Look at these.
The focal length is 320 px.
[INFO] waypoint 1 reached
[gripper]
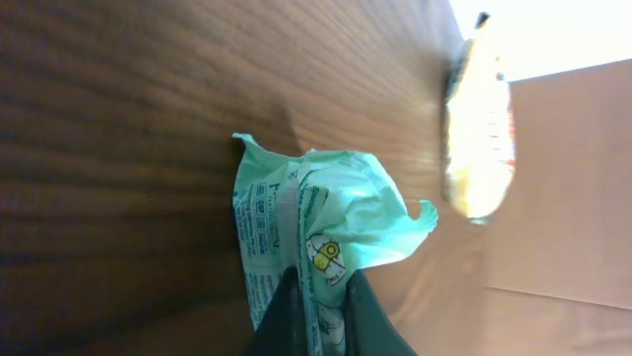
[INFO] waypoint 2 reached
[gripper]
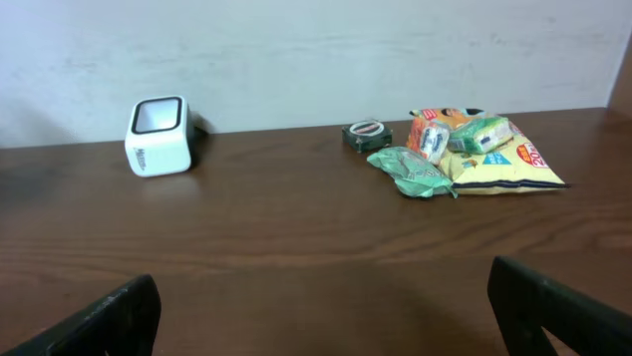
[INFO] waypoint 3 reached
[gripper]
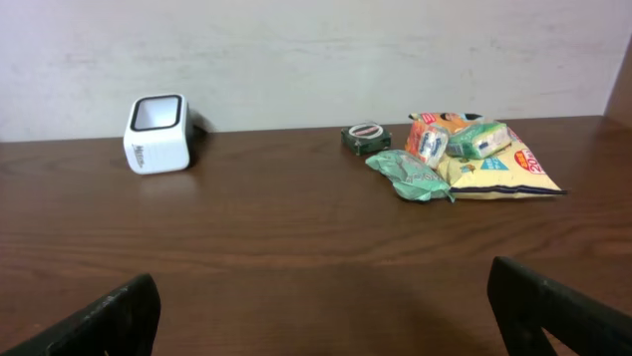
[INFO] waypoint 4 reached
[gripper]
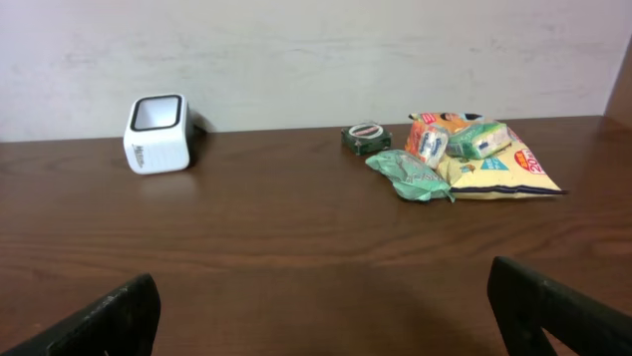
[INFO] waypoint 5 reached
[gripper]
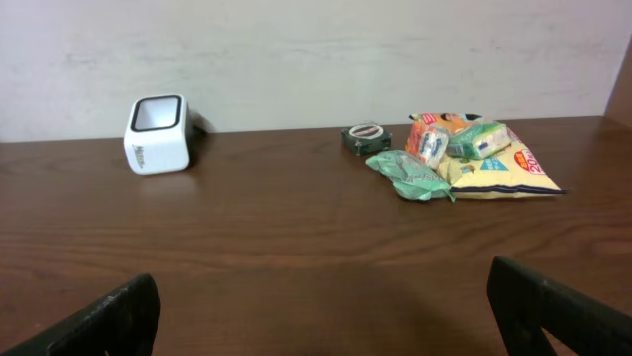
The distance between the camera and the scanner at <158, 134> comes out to 45.4 centimeters.
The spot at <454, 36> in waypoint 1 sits 41.3 centimeters from the camera.
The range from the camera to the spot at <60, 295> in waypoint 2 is 30.6 centimeters.
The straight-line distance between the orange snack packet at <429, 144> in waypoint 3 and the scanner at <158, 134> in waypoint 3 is 37.3 centimeters.
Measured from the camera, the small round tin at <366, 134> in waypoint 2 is 49.3 centimeters away.
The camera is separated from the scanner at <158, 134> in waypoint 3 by 45.4 centimeters.
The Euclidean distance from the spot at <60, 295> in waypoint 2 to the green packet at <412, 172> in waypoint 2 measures 39.4 centimeters.
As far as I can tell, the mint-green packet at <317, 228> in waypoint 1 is 8.1 centimeters from the camera.
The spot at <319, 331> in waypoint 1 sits 6.4 centimeters from the camera.
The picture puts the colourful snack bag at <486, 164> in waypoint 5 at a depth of 38.3 centimeters.
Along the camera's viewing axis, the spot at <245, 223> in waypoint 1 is 9.9 centimeters out.
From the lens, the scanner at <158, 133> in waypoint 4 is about 45.4 centimeters away.
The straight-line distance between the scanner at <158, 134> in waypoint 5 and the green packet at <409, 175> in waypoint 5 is 34.8 centimeters.
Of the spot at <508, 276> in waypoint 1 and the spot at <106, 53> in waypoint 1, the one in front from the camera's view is the spot at <106, 53> in waypoint 1.
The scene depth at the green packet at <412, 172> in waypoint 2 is 39.9 centimeters.
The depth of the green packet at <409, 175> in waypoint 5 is 40.1 centimeters.
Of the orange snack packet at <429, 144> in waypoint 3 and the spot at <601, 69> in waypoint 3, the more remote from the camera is the spot at <601, 69> in waypoint 3.
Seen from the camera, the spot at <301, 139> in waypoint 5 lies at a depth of 57.4 centimeters.
